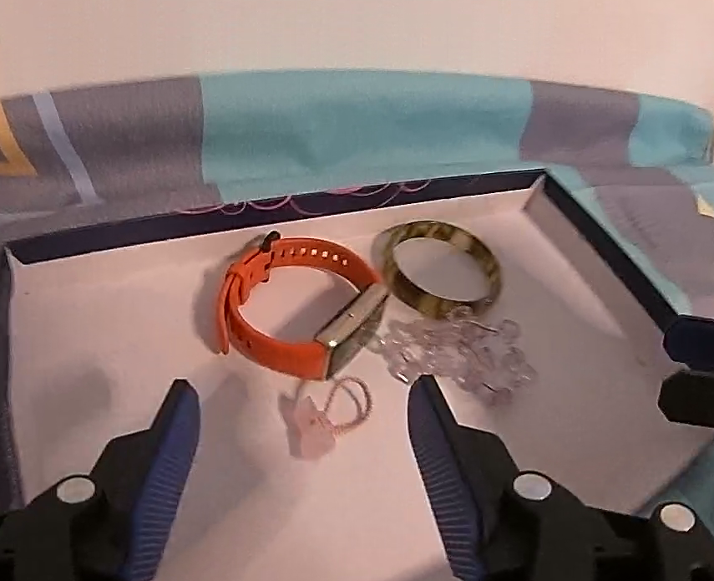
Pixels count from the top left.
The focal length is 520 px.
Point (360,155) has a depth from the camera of 32.6 centimetres.
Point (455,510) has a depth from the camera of 8.6 centimetres.
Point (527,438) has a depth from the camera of 20.2 centimetres.
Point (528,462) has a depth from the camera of 19.4 centimetres.
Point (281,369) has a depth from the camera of 19.2 centimetres.
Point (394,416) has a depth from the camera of 19.6 centimetres.
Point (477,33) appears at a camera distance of 32.5 centimetres.
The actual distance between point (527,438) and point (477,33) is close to 27.2 centimetres.
